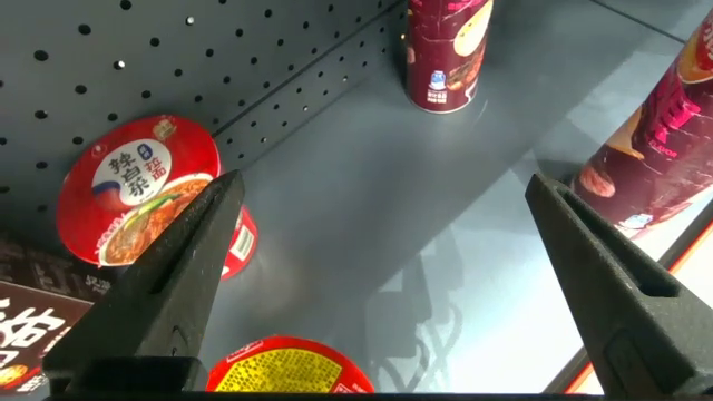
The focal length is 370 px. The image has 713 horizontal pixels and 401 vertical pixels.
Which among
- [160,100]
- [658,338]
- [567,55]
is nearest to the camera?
[658,338]

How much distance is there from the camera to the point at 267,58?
0.279 m

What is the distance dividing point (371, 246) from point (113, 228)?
0.172m

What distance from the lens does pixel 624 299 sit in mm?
79

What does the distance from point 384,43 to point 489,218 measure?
0.624ft

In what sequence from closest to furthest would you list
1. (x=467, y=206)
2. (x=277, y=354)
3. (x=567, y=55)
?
(x=277, y=354) < (x=467, y=206) < (x=567, y=55)

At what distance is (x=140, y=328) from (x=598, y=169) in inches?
10.59

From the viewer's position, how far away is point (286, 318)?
0.275m

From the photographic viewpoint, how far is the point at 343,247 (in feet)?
0.964

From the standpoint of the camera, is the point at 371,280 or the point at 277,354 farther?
the point at 371,280

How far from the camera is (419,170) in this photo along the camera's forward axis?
31.6cm

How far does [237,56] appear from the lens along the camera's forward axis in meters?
0.261

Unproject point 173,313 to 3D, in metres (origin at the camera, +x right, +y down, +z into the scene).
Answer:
(-0.037, 0.023, 0.077)

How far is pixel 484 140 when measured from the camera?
321mm

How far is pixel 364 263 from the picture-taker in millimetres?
286

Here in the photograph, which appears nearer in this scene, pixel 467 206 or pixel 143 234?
pixel 143 234

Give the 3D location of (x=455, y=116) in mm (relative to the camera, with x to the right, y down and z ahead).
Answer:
(92, -78, 335)

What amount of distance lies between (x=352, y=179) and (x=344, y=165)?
0.017 m

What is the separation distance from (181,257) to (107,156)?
0.601ft

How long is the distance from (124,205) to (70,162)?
0.057 metres

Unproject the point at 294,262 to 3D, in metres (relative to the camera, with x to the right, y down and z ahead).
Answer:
(-0.046, 0.047, 0.293)

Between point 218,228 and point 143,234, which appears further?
point 143,234

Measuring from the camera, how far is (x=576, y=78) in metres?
0.339
